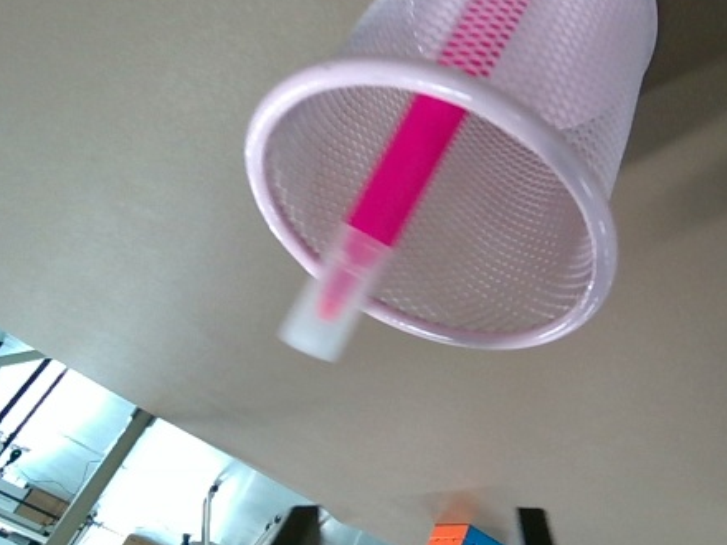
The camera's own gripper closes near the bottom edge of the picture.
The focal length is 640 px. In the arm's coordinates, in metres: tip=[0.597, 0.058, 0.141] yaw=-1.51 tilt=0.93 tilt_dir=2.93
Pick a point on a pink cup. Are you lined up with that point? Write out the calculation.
Pink cup: pixel (470, 144)
Where the gripper would land, going straight down: (553, 163)
Offset right in the picture ≈ -0.026 m
Offset up in the picture ≈ 0.022 m
Picture right, in the arm's axes = (cos(yaw), sin(yaw)) = (cos(-1.51), sin(-1.51)) = (0.061, -0.998)
Picture up, in the arm's axes = (-sin(yaw), cos(yaw)) = (0.998, 0.061)
Move = offset right × picture right + offset up × picture up = -0.026 × (0.061, -0.998) + 0.022 × (0.998, 0.061) = (0.020, 0.027) m
New position = tip + move = (0.597, 0.058) + (0.020, 0.027) = (0.617, 0.085) m
Length of the move = √(0.020² + 0.027²) = 0.034 m
Lined up (within 0.02 m)? 0.034 ≥ 0.02, so no
